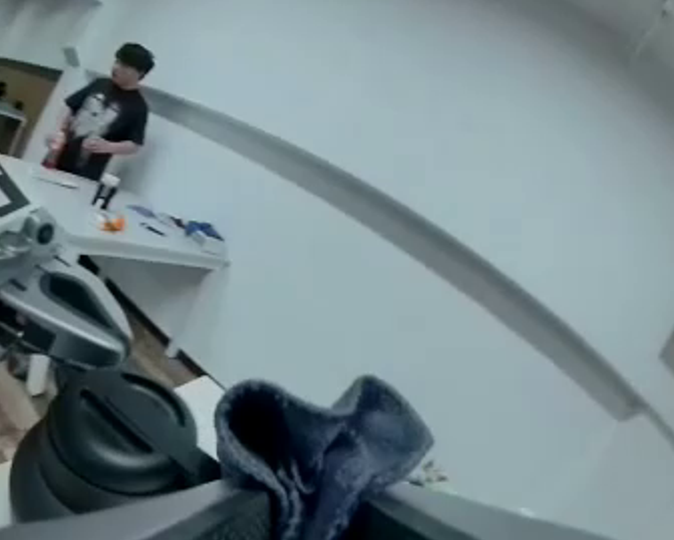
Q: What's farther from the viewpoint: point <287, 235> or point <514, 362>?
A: point <287, 235>
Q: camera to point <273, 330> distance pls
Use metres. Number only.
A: 1.64
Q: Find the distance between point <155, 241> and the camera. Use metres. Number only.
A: 1.22
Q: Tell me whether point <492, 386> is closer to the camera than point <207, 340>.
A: Yes
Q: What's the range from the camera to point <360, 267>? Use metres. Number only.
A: 1.57
